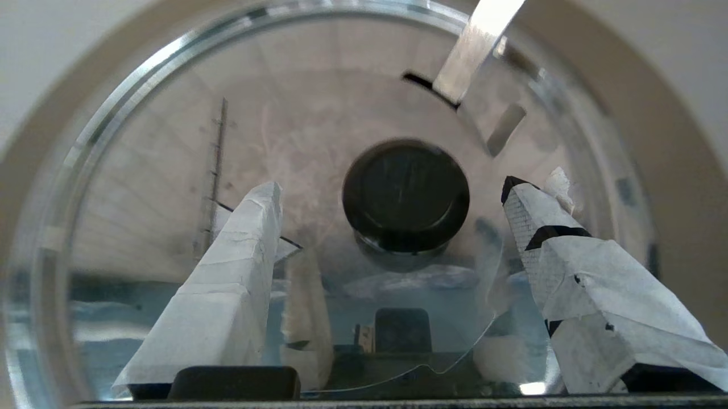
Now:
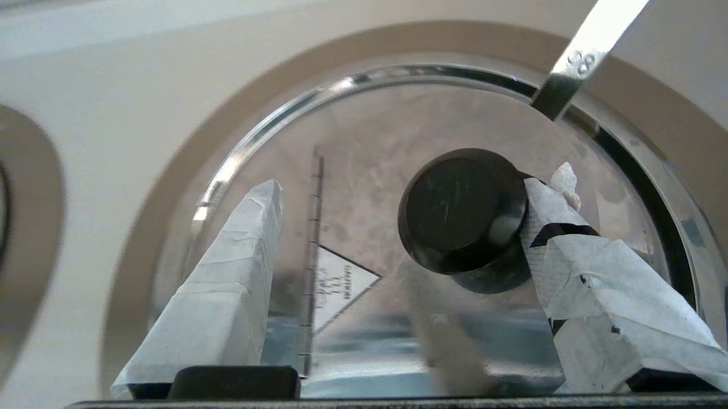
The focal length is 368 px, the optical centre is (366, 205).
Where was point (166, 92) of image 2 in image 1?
[34, 22]
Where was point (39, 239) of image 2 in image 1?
out of view
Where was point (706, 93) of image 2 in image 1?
[633, 34]
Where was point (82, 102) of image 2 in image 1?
out of view
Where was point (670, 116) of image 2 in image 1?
[596, 58]
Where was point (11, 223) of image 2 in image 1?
out of view
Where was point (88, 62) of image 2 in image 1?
out of view
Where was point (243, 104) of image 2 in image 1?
[126, 38]
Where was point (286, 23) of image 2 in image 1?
out of view
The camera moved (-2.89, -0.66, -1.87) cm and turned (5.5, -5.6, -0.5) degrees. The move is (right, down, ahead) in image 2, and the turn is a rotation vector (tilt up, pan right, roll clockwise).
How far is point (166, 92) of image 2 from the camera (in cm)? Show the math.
Same point in image 1: (34, 22)
Lens distortion: small
With the camera's turn undone = (34, 22) rotated by (-5.5, 5.6, 0.5) degrees = (107, 73)
Disparity in x = 107 - 166 = -59 px
Pixels from centre = 107 - 366 = -259 px
Depth = (focal length * move right - pixels from centre * move ahead) / disparity = (368 * (-2.89) - (-259) * (-1.87)) / (-59) = (-1063.52 - 484.33) / (-59) = -1547.85 / (-59) = 26.2 cm
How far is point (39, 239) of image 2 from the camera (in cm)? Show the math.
Same point in image 1: out of view, so can't triangulate
Depth by eye ~ 22.5 cm
